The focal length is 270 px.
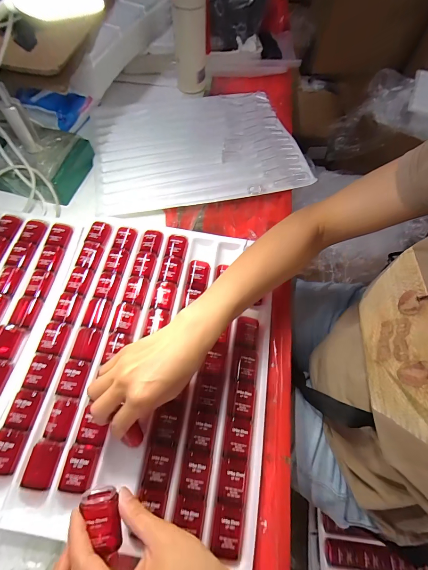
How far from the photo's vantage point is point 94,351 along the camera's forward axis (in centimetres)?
34.5

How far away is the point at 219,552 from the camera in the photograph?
26.3cm

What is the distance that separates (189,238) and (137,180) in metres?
0.162

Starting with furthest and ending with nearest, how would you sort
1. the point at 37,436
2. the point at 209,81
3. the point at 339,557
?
the point at 209,81 → the point at 339,557 → the point at 37,436

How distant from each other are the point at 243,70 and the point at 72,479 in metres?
0.840

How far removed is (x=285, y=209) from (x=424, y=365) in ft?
1.126

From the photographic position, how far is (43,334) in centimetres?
34.3

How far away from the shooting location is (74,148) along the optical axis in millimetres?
468

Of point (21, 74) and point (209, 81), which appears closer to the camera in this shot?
point (21, 74)

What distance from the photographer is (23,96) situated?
47.9 centimetres

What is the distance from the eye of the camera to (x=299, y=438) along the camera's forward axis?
14.70 inches

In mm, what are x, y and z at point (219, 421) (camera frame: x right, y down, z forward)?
(6, 157, 314)

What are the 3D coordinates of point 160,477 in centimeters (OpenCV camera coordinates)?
(-5.7, 20.4, 28.7)

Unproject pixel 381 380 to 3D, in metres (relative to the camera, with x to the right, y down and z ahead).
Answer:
(0.163, 0.094, 0.273)

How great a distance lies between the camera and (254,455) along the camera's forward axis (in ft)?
1.012

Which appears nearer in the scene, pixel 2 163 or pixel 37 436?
pixel 37 436

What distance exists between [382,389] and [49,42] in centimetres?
57.7

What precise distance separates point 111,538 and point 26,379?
0.650 ft

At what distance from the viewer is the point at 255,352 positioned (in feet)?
1.177

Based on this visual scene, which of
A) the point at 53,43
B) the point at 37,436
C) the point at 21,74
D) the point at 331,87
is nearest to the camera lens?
the point at 37,436

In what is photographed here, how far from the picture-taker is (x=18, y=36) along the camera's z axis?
0.316 m

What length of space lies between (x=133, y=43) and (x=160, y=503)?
833 millimetres

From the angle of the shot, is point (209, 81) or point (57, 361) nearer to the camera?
point (57, 361)
